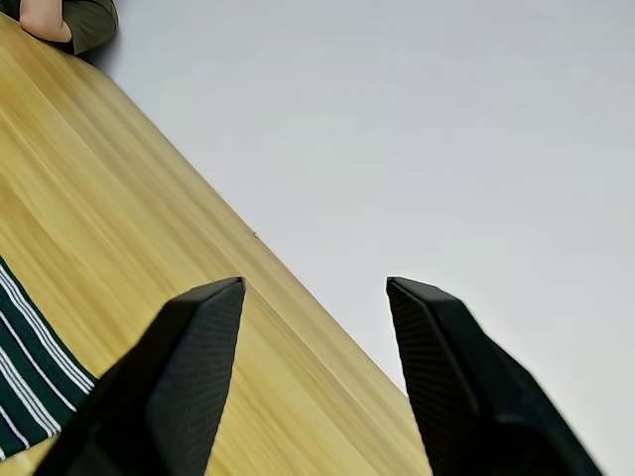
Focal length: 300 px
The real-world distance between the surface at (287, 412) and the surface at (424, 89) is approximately 688 millimetres.
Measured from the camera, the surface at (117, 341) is 304 millimetres away.
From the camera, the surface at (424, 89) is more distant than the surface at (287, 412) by 257 millimetres.
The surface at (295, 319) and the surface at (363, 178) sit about 368 millimetres from each other.
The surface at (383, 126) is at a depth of 697 millimetres.
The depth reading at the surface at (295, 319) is 624 millimetres.
